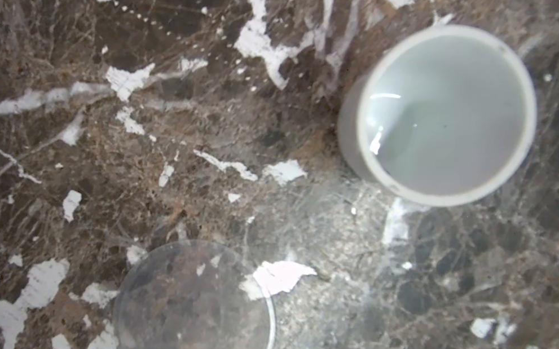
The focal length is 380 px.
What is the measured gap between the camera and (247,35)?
0.14 meters

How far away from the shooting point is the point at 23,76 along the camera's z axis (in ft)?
0.40

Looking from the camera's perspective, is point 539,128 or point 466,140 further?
point 539,128

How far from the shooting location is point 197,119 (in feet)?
0.45

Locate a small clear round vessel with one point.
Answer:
[195,311]

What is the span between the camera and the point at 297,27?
0.476 feet

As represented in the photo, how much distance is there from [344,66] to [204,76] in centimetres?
5.0

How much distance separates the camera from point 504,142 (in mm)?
126

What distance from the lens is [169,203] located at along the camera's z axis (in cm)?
13.8

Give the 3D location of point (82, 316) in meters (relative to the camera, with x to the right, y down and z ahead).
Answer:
(-0.076, 0.052, 0.132)

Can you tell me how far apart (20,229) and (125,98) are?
0.205ft

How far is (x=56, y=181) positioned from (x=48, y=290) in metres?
0.04

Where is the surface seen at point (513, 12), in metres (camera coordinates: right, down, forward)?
(0.075, -0.051, 0.162)

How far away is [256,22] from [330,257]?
0.09 m

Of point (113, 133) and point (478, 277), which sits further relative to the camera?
point (478, 277)

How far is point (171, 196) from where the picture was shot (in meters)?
0.14

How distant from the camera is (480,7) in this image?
160 mm
